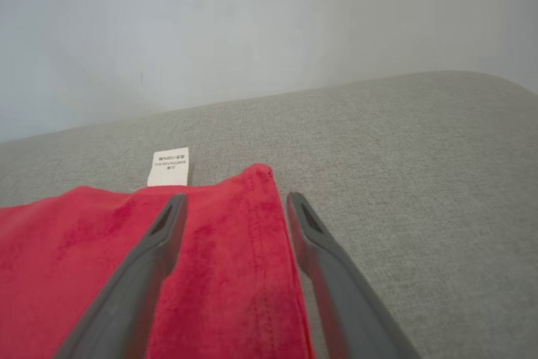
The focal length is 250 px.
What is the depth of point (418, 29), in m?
0.371
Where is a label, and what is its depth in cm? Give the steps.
Location: (169, 166)
Edge pixels: (151, 167), (188, 166)
Apparent span = √((188 − 151)² + (167 − 166)²) = 37 px
Actual span ≈ 2.8 cm
Depth = focal length × actual span ÷ apparent span = 250 × 2.8 ÷ 37 = 18.9 cm
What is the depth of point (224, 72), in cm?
40.2
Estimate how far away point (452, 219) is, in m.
0.130
